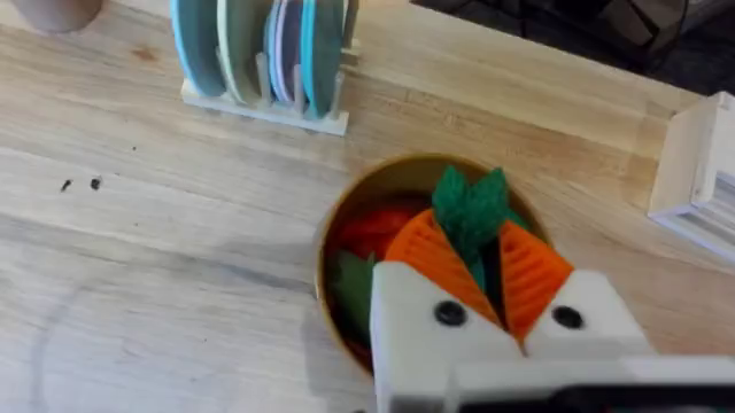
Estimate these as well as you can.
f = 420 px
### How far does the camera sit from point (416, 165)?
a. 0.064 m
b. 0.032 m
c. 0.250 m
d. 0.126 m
c

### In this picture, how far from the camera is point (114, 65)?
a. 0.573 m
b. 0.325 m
b

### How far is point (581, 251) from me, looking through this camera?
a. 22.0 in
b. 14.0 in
b

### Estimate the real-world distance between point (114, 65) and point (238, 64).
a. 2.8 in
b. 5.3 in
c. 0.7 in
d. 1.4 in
b

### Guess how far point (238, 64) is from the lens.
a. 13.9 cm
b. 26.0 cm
b

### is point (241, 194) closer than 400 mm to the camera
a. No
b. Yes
b

